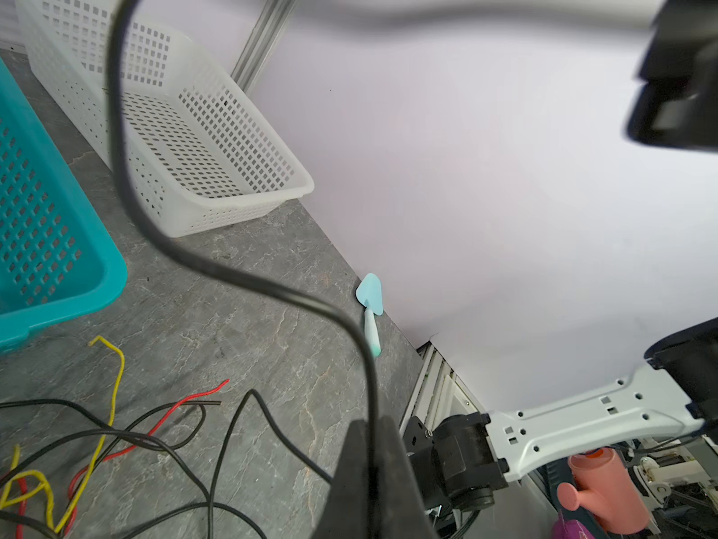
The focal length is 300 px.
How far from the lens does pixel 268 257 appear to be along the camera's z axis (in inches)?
19.71

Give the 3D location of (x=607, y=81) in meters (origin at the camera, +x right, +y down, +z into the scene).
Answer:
(0.403, -0.284, 0.475)

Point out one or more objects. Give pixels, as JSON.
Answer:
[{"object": "black cable", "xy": [228, 275]}]

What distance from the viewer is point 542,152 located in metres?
0.53

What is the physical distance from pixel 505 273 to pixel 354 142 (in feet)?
1.35

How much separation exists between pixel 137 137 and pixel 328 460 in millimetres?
390

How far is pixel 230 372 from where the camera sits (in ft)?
1.15

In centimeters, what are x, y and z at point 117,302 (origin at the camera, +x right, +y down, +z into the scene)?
(-24.4, 3.1, 31.3)

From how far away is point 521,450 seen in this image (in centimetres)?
32.6

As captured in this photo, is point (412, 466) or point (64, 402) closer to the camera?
point (64, 402)

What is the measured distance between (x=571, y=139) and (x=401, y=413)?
0.53 metres

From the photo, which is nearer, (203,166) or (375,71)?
(203,166)

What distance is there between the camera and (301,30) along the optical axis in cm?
64.1

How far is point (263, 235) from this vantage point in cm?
52.3

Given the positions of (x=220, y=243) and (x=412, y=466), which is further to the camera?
(x=220, y=243)

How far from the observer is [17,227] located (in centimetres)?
24.9

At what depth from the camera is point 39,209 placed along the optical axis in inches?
9.38

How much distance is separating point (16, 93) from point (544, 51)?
671mm
